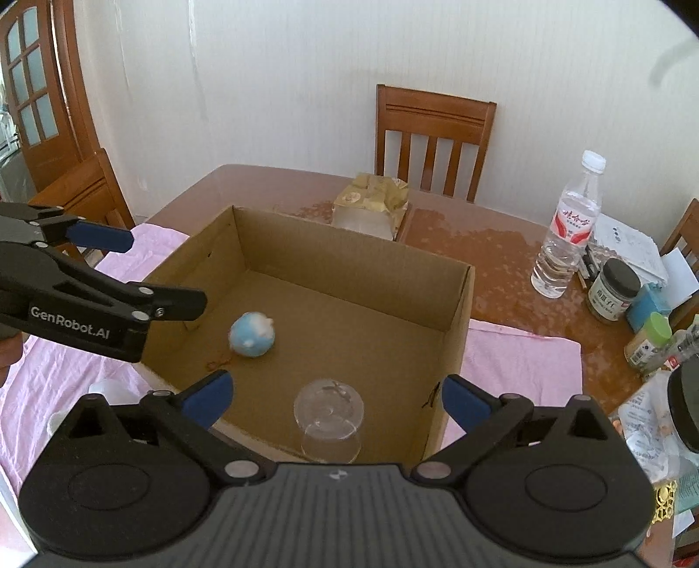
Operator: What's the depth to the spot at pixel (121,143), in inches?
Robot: 56.1 inches
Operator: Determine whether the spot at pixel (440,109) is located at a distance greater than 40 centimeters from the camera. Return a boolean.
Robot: true
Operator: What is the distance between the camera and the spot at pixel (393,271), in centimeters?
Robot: 33.3 centimeters
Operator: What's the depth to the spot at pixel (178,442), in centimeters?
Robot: 6.4 centimeters
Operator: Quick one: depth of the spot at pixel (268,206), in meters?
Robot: 0.565 meters
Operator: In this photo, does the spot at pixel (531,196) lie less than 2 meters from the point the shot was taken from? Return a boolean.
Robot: true
